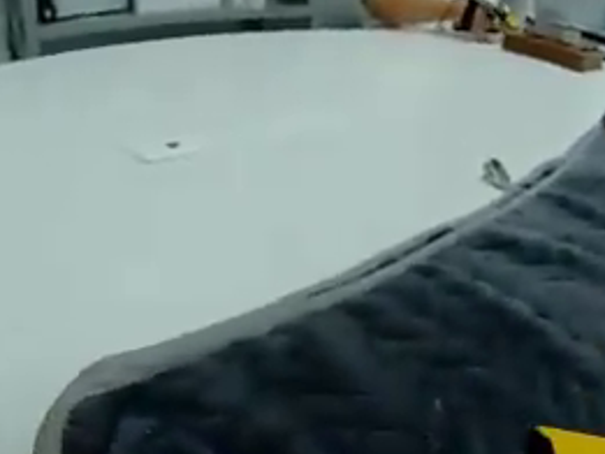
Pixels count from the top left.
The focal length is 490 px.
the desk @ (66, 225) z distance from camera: 26 cm
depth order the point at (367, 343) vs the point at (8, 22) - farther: The point at (8, 22)
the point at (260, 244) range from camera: 26 cm
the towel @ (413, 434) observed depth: 15 cm
